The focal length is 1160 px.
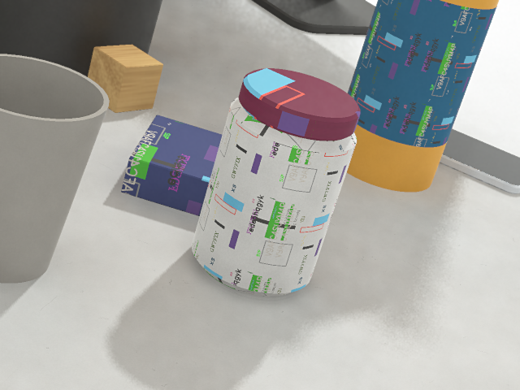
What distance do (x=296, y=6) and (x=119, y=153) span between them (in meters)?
0.494

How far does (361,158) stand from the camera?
2.978 feet

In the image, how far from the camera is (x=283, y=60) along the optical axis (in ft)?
3.698

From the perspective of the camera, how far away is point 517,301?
0.798 m

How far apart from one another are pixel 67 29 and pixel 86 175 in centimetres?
17.2

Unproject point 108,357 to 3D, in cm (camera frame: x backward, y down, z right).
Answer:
(-60.9, 8.6, -8.0)

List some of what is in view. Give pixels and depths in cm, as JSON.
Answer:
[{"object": "box", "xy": [172, 165], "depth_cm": 77.7}, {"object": "cube", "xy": [126, 76], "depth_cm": 88.9}]

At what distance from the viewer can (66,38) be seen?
0.917m

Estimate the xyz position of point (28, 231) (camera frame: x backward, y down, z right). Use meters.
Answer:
(-0.629, 0.020, -0.126)

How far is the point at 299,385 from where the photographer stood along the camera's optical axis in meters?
0.634

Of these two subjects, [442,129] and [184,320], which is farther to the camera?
[442,129]

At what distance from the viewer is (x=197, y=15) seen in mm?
1180

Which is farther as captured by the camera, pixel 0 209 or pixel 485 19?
pixel 485 19

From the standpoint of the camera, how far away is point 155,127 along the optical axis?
82.7 centimetres

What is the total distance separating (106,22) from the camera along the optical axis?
3.038ft

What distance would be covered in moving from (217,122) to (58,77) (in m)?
0.289

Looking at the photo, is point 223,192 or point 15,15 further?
point 15,15

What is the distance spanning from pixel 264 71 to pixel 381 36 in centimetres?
20.4
